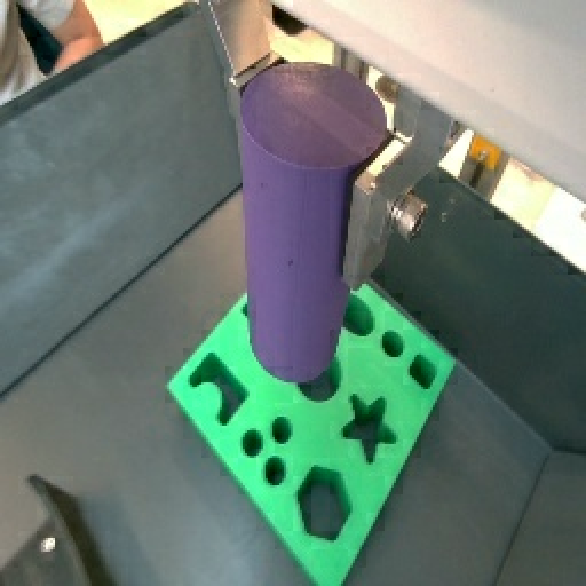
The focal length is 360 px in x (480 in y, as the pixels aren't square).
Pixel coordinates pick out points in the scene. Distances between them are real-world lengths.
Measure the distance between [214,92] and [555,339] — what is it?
511mm

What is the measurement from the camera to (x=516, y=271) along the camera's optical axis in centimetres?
35.8

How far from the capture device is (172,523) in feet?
1.228

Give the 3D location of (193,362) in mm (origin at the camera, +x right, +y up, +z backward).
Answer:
(-105, -59, -403)

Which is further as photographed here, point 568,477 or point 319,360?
point 568,477

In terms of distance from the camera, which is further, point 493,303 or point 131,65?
point 131,65

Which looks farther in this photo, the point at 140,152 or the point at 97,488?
the point at 140,152

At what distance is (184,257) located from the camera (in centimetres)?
53.0

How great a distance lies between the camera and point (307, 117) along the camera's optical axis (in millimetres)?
120

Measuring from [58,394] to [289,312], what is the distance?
411 millimetres

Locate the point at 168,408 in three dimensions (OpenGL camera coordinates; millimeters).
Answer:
(-142, -105, -429)

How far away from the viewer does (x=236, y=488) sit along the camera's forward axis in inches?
15.31

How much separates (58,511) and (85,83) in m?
0.379

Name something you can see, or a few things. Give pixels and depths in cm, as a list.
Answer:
- green board (275, 449): 35.8 cm

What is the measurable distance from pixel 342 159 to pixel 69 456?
1.410 feet

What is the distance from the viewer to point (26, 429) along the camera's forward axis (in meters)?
0.416

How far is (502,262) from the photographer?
0.365 metres

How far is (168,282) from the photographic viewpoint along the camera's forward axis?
0.511 m
